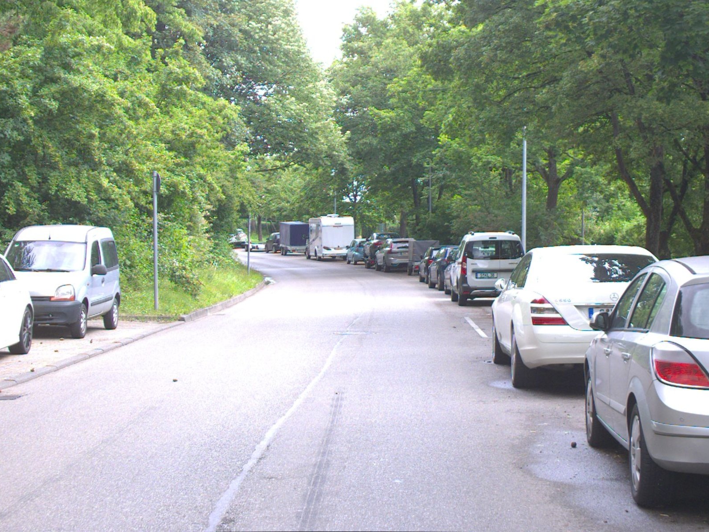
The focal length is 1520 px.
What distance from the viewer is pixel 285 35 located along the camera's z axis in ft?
210

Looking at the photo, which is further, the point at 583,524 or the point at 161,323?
the point at 161,323

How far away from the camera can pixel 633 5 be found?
768 inches

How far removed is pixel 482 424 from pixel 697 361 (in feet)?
15.4

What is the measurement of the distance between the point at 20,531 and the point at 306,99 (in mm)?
57141

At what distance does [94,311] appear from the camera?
24140 millimetres

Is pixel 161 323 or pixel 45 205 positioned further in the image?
pixel 45 205

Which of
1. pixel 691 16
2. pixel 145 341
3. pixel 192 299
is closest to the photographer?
pixel 691 16

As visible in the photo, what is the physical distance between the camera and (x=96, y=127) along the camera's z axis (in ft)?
101

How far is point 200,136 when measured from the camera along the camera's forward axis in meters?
37.7

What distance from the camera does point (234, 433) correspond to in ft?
40.3

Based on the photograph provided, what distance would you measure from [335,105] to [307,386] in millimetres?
49960

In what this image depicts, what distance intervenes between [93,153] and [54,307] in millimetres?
13907

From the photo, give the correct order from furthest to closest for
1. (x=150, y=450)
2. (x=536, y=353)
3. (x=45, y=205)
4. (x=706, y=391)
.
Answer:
(x=45, y=205), (x=536, y=353), (x=150, y=450), (x=706, y=391)

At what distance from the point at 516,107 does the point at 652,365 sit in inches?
864

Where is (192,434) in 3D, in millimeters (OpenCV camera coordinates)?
(-1310, 1347, 12239)

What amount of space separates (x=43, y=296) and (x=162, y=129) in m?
17.3

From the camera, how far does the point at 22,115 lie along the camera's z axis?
3161cm

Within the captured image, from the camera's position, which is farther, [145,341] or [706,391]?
[145,341]

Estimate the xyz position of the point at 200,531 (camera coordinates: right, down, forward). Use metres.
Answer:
(-0.81, 1.39, 8.03)

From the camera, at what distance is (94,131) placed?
101 feet

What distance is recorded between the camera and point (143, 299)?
31473mm

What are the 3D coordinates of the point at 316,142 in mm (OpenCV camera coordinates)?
(-1626, -5230, 65087)
